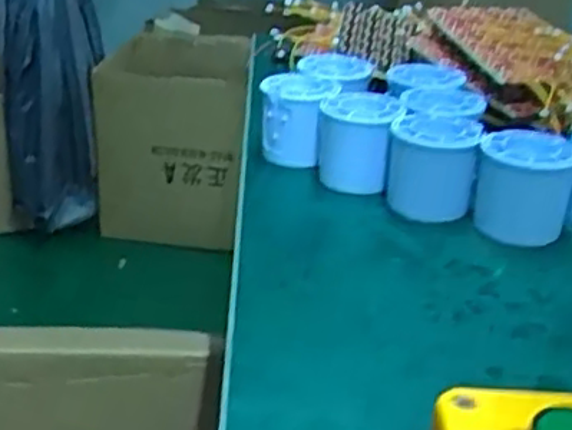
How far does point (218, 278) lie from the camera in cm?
201.4

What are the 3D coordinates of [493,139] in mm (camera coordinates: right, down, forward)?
(125, -45, 511)

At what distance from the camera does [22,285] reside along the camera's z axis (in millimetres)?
2040

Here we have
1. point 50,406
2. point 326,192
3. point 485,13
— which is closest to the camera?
point 326,192

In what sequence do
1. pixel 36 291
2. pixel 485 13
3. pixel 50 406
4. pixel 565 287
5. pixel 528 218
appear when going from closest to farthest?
pixel 565 287 < pixel 528 218 < pixel 485 13 < pixel 50 406 < pixel 36 291

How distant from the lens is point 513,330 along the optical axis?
417 mm

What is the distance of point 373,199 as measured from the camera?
1.790ft

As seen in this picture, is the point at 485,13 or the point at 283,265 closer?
the point at 283,265

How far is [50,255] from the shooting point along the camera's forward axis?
2.052 metres

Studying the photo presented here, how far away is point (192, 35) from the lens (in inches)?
89.02

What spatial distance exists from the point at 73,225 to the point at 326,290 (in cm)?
168.5

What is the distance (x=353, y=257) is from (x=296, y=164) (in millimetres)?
134

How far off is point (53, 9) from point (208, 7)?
0.840m

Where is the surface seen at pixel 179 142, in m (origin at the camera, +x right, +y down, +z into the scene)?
(-0.255, -0.174, 1.983)

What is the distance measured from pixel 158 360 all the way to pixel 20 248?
1287 mm

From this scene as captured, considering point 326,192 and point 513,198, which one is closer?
point 513,198

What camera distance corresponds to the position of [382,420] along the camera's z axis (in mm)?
347

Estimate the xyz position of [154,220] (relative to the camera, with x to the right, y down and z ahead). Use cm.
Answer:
(-32.8, 1.3, 205.1)

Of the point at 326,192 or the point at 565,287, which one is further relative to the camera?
the point at 326,192

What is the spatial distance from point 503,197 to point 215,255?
1.563 metres

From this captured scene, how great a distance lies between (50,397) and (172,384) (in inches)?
5.35

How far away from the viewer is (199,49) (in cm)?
220.0

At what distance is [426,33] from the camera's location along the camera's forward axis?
0.761 meters
